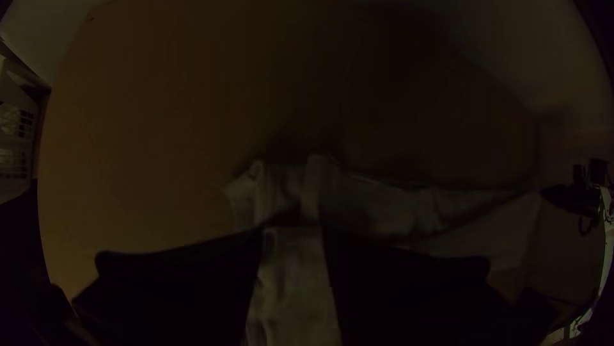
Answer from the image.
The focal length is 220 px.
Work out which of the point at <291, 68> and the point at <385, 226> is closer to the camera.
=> The point at <385, 226>
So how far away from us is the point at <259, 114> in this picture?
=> 20.4 cm
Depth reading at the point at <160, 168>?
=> 18.3 cm
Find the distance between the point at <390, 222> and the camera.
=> 17.9 cm
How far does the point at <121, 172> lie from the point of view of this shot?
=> 17.1 cm
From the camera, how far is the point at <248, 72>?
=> 20.4 cm
